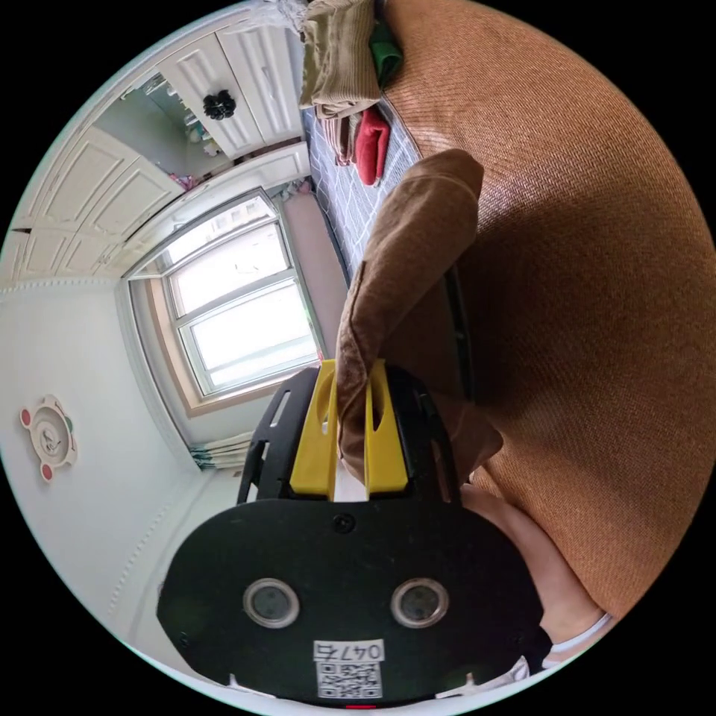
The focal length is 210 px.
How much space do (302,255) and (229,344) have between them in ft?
4.772

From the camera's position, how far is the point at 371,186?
600mm

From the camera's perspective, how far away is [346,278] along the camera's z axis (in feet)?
6.676

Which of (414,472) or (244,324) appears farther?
(244,324)

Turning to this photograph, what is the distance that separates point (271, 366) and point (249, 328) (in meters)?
0.553

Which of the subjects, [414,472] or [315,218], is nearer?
[414,472]

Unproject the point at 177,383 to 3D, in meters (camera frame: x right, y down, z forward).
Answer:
(-2.364, 0.259, 2.086)

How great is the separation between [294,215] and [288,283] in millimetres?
779

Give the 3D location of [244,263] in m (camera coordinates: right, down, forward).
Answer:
(-1.382, -1.179, 2.096)

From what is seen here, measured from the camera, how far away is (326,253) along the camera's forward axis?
200.0 centimetres

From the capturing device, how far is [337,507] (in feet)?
0.159

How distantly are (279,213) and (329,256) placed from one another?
2.496 ft

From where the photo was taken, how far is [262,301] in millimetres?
2283

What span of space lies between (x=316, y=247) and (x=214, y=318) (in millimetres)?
1558

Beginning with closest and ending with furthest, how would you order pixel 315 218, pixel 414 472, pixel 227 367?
pixel 414 472, pixel 315 218, pixel 227 367

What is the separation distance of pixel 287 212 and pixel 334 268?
83.1 cm

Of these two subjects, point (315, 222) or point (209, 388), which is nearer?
point (315, 222)

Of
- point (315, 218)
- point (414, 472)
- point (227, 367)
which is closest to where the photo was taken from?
point (414, 472)

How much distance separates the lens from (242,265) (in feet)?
6.891

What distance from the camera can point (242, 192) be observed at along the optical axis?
128.0 centimetres

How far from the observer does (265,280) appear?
214.5 centimetres

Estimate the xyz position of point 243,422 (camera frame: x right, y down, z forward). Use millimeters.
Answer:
(-1462, 729, 2312)

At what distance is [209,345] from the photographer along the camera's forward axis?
92.39 inches
